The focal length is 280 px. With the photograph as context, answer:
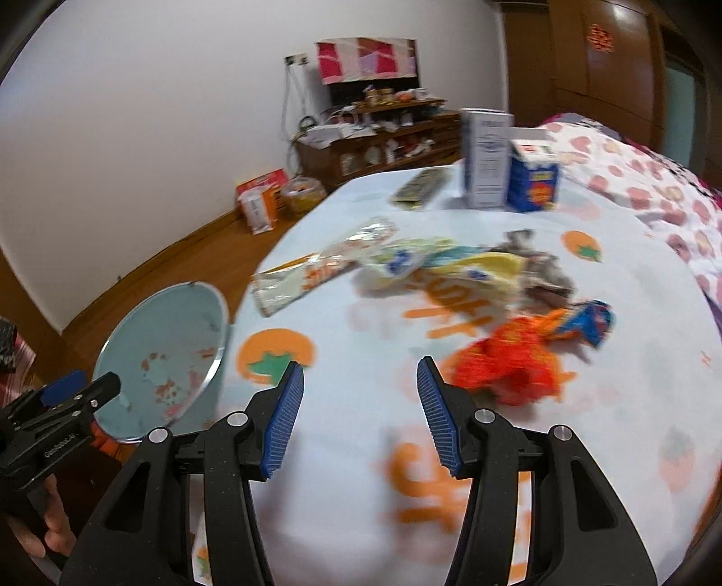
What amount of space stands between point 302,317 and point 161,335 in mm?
272

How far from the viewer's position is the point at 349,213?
1.136 feet

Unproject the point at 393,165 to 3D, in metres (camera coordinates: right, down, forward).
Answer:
(0.267, -0.960, 1.885)

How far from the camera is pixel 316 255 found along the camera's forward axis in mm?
259

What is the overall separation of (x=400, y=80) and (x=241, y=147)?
4.657ft

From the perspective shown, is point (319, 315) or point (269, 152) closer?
point (319, 315)

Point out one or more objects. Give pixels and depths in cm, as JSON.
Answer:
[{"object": "crumpled orange wrapper", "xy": [510, 361], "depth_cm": 13.7}, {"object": "yellow bag", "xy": [451, 266], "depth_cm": 21.4}, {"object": "dark sachet", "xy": [420, 185], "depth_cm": 36.2}, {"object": "blue-orange wrapper", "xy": [587, 320], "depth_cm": 15.8}, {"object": "long snack packet", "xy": [316, 275], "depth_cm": 25.2}]

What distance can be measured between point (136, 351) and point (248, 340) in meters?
0.25

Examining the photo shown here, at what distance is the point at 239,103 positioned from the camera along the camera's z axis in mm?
1422

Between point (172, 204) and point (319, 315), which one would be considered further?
point (172, 204)

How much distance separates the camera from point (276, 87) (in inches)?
58.83

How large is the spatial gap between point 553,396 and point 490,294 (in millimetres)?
96

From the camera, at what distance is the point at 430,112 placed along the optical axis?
6.299ft

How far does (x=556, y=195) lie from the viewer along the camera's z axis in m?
0.30

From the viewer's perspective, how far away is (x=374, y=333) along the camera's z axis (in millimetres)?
215

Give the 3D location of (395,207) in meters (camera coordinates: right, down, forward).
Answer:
(0.050, -0.116, 0.348)

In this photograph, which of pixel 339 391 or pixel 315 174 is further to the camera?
pixel 315 174

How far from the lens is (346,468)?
5.45 inches
